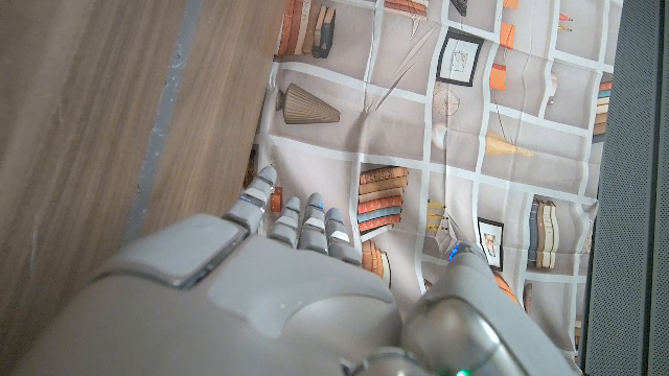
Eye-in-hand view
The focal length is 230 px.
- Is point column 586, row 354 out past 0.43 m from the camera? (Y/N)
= Y
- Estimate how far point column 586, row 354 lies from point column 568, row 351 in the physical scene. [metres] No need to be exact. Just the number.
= 0.81
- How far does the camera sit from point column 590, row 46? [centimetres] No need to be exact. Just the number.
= 60
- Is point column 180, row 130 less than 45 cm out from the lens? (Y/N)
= Y
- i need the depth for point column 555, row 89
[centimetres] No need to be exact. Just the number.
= 59
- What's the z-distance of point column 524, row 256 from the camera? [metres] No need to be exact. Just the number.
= 0.57
